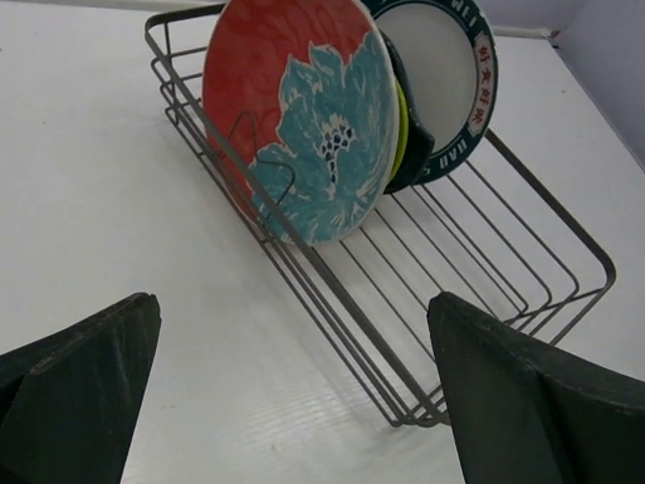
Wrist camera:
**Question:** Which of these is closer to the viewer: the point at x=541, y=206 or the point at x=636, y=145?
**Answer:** point at x=541, y=206

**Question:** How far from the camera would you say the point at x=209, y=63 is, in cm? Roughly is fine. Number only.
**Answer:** 43

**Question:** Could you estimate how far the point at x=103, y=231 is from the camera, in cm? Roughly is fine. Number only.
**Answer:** 41

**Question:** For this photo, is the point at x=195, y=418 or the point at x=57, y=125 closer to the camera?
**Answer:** point at x=195, y=418

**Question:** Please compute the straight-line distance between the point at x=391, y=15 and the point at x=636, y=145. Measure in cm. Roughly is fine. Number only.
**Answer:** 58

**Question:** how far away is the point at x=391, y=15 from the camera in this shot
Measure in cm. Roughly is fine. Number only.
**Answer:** 48

